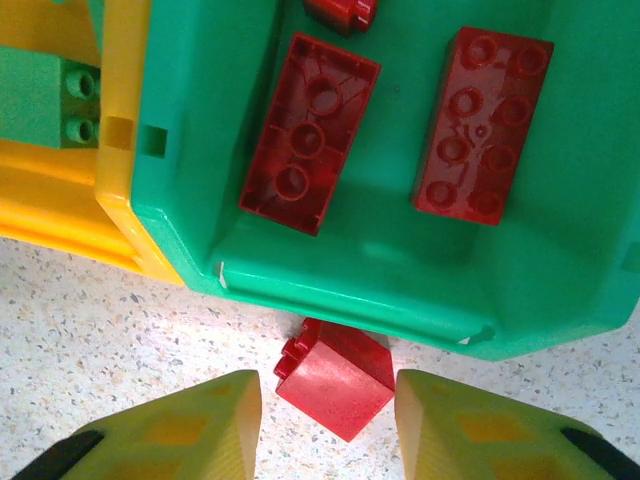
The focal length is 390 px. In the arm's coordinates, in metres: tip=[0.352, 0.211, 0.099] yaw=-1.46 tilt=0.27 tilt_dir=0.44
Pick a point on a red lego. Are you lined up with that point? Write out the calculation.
Red lego: at (492, 82)
Where the gripper would land: (339, 312)
Gap right in the picture ≈ 0.052 m
Gap up in the picture ≈ 0.079 m
Picture right, in the arm's axes = (cos(yaw), sin(yaw)) = (cos(-1.46), sin(-1.46)) = (0.111, -0.994)
Picture up, in the arm's axes = (-sin(yaw), cos(yaw)) = (0.994, 0.111)
Move = gap right × picture right + gap up × picture up = 0.052 × (0.111, -0.994) + 0.079 × (0.994, 0.111) = (0.084, -0.043) m
New position = tip + move = (0.352, 0.211) + (0.084, -0.043) = (0.436, 0.168) m
Distance to move = √(0.084² + (-0.043)²) = 0.094 m
Lined up (within 0.02 m)? 0.094 ≥ 0.02, so no
